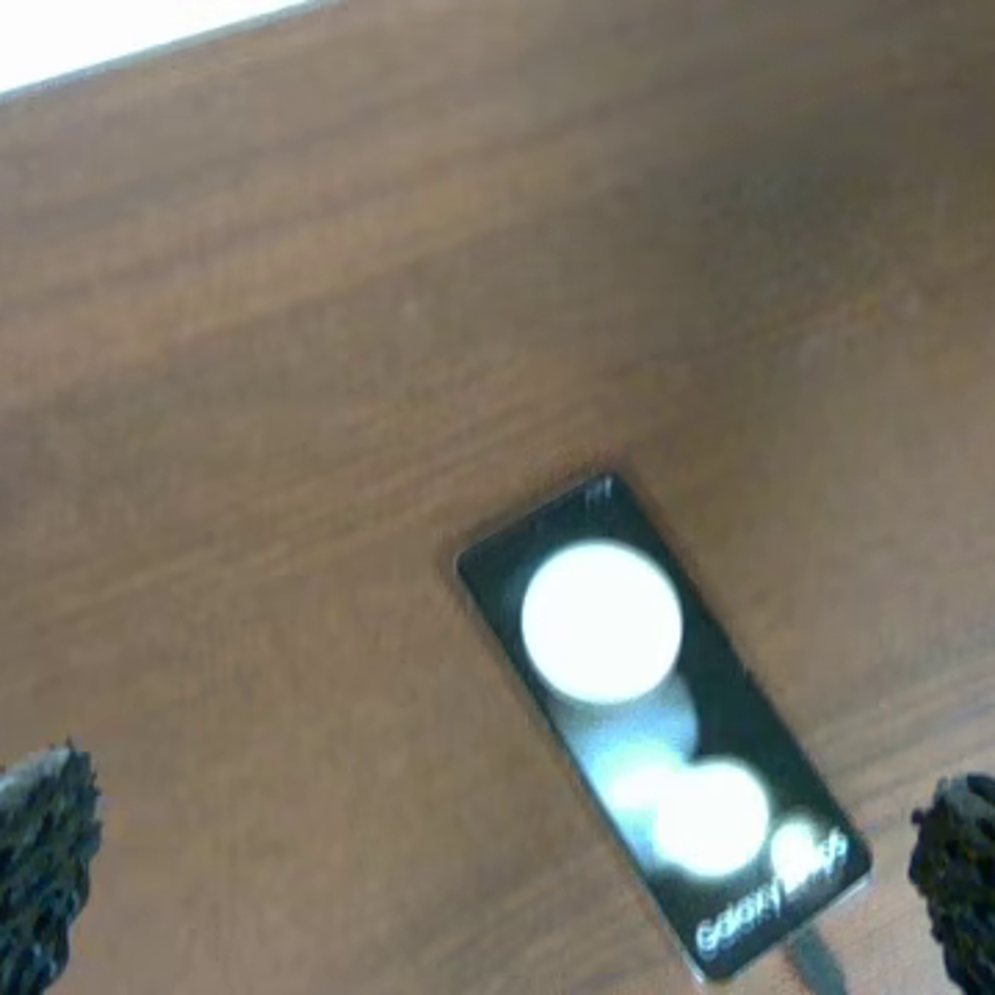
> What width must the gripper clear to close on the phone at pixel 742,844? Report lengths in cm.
7
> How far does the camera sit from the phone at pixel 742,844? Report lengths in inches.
12
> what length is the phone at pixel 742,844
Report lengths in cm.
16
